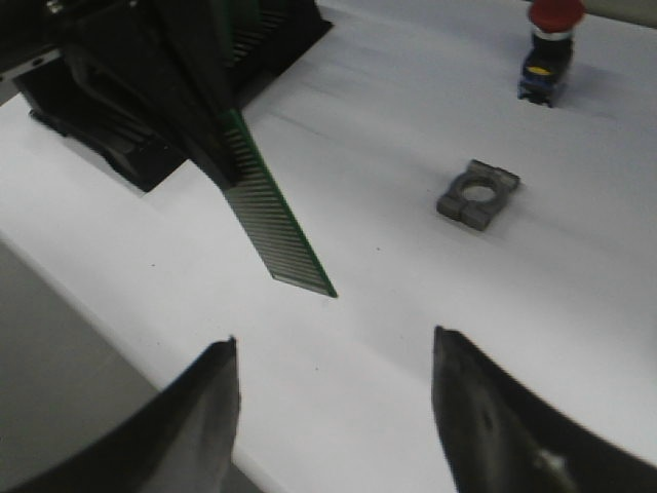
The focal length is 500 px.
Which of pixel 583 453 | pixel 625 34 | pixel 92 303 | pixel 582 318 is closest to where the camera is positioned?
pixel 583 453

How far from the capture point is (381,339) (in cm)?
32.9

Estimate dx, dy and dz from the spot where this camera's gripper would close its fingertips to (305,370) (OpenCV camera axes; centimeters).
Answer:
(-1.6, 5.5, 20.9)

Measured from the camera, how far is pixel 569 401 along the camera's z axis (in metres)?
0.290

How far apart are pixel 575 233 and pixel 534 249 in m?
0.030

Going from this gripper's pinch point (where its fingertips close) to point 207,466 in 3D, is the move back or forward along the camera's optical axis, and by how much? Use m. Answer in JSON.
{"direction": "back", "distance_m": 0.025}

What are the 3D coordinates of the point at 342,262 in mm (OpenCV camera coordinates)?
(12, 20, 368)

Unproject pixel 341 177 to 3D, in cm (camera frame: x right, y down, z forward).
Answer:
(1.3, -4.8, 41.6)

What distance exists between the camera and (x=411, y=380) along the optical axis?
0.311 meters

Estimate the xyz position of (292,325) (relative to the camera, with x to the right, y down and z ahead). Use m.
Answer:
(-0.023, 0.062, 0.346)

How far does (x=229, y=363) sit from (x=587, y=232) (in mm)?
316

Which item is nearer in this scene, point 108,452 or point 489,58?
point 108,452

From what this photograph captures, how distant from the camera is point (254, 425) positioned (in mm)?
311

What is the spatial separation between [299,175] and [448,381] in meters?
0.337

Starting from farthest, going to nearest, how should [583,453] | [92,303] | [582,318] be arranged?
[92,303], [582,318], [583,453]

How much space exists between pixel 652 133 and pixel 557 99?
0.243ft

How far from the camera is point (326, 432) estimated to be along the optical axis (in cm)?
30.1

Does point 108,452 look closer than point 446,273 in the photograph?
Yes

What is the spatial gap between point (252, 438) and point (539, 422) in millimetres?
261

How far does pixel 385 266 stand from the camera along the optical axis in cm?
36.0

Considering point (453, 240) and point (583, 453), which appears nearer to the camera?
point (583, 453)

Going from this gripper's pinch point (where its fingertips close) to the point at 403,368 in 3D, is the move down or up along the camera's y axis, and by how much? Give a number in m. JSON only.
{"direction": "down", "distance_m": 0.051}

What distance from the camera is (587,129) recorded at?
0.399m

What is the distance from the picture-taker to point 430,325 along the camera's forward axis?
12.97 inches

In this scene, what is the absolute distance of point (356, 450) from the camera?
0.961 feet

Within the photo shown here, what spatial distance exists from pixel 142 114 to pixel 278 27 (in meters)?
0.343

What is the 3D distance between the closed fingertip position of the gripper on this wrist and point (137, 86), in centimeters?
12.0
